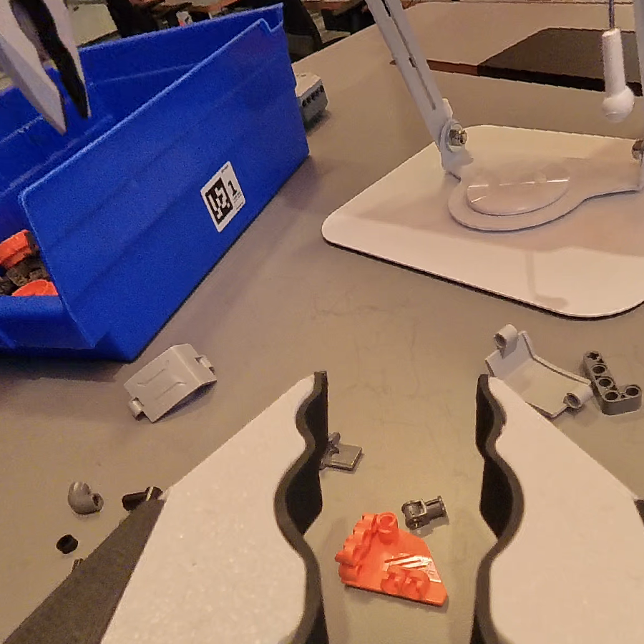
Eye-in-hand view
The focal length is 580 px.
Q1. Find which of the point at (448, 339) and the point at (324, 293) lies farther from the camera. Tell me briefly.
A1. The point at (324, 293) is more distant.

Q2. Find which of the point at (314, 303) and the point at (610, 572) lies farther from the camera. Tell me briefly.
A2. The point at (314, 303) is more distant.

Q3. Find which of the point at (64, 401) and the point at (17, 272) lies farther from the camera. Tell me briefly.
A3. The point at (17, 272) is more distant.

